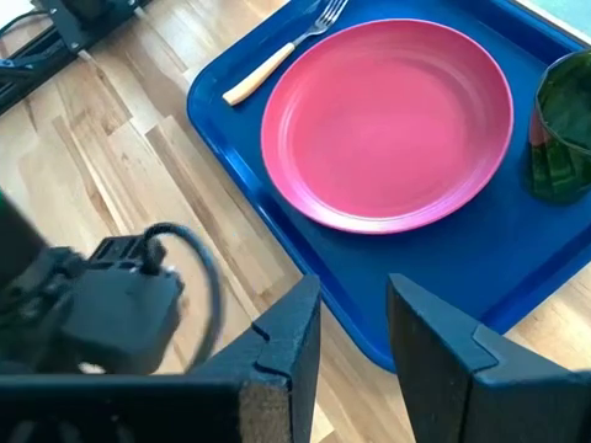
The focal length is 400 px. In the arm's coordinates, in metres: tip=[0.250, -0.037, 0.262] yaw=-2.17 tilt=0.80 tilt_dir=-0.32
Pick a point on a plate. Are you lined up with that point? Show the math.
Plate: at (389, 117)
Where the gripper would land if it went straight down: (415, 359)
Gap right in the picture ≈ -0.004 m
Gap up in the picture ≈ 0.248 m
Picture right, in the arm's axes = (cos(yaw), sin(yaw)) = (cos(-2.17), sin(-2.17)) = (-0.564, -0.826)
Picture up, in the arm's axes = (-sin(yaw), cos(yaw)) = (0.826, -0.564)
Move = gap right · picture right + gap up · picture up = -0.004 · (-0.564, -0.826) + 0.248 · (0.826, -0.564) = (0.207, -0.137) m
Goal = tip + move = (0.250, -0.037) + (0.207, -0.137) = (0.457, -0.174) m
Length of the move = √(0.207² + (-0.137)²) = 0.248 m
Lined up (within 0.02 m)? 0.248 ≥ 0.02, so no
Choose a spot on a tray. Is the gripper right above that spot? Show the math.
Tray: at (499, 254)
Where the gripper would land if it went straight down: (415, 359)
Gap right in the picture ≈ 0.084 m
Gap up in the picture ≈ 0.090 m
Picture right, in the arm's axes = (cos(yaw), sin(yaw)) = (cos(-2.17), sin(-2.17)) = (-0.564, -0.826)
Picture up, in the arm's axes = (-sin(yaw), cos(yaw)) = (0.826, -0.564)
Move = gap right · picture right + gap up · picture up = 0.084 · (-0.564, -0.826) + 0.090 · (0.826, -0.564) = (0.027, -0.120) m
Goal = tip + move = (0.250, -0.037) + (0.027, -0.120) = (0.277, -0.157) m
Length of the move = √(0.027² + (-0.120)²) = 0.123 m
Lined up (within 0.02 m)? 0.123 ≥ 0.02, so no
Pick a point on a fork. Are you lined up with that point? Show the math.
Fork: at (250, 84)
Where the gripper would land if it went straight down: (415, 359)
Gap right in the picture ≈ -0.169 m
Gap up in the picture ≈ 0.325 m
Picture right, in the arm's axes = (cos(yaw), sin(yaw)) = (cos(-2.17), sin(-2.17)) = (-0.564, -0.826)
Picture up, in the arm's axes = (-sin(yaw), cos(yaw)) = (0.826, -0.564)
Move = gap right · picture right + gap up · picture up = -0.169 · (-0.564, -0.826) + 0.325 · (0.826, -0.564) = (0.364, -0.044) m
Goal = tip + move = (0.250, -0.037) + (0.364, -0.044) = (0.614, -0.081) m
Length of the move = √(0.364² + (-0.044)²) = 0.367 m
Lined up (within 0.02 m)? 0.367 ≥ 0.02, so no
